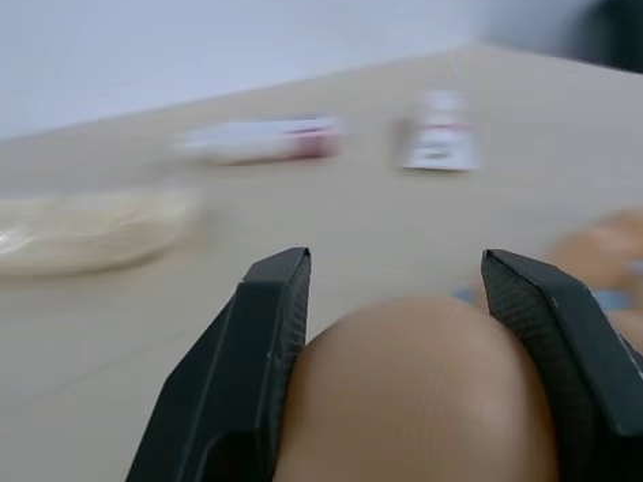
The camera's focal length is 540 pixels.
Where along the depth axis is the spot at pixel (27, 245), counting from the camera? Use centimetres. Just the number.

34.8

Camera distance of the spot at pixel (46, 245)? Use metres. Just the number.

0.346

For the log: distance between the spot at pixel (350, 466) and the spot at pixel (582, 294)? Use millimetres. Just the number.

39

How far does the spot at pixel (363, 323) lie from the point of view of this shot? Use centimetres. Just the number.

8.0

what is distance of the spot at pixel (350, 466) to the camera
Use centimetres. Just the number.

6.3

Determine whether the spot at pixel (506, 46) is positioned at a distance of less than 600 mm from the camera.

No.

